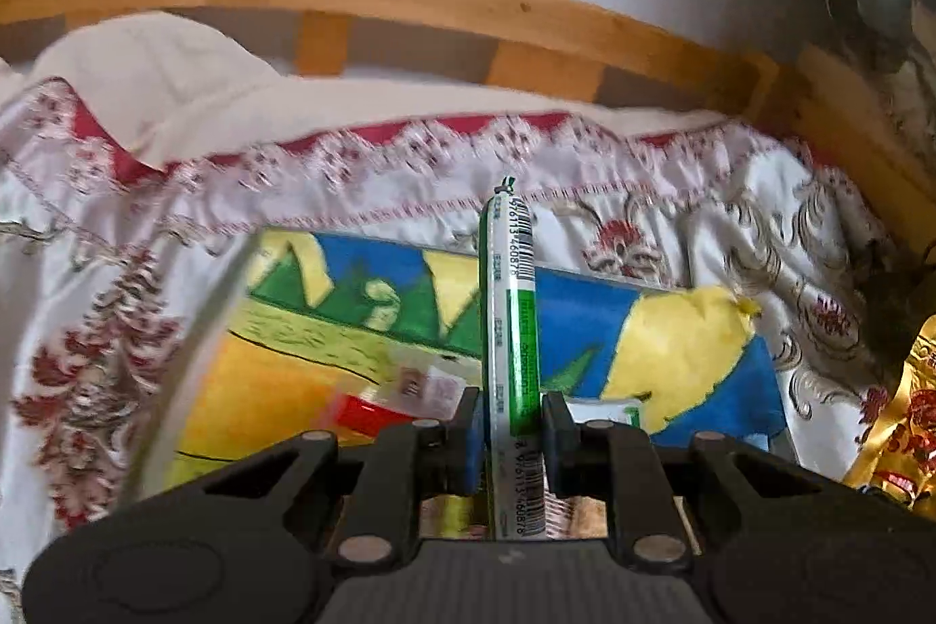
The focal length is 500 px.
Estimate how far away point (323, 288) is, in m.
0.318
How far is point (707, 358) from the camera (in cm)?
33.1
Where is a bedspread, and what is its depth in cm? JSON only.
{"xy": [103, 232], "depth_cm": 28.0}
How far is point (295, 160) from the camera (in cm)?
35.4
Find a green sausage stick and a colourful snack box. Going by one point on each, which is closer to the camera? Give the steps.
Green sausage stick: at (510, 313), depth ≈ 14.4 cm
Colourful snack box: at (679, 354), depth ≈ 33.8 cm
Depths: 14.4 < 33.8
Closer: green sausage stick
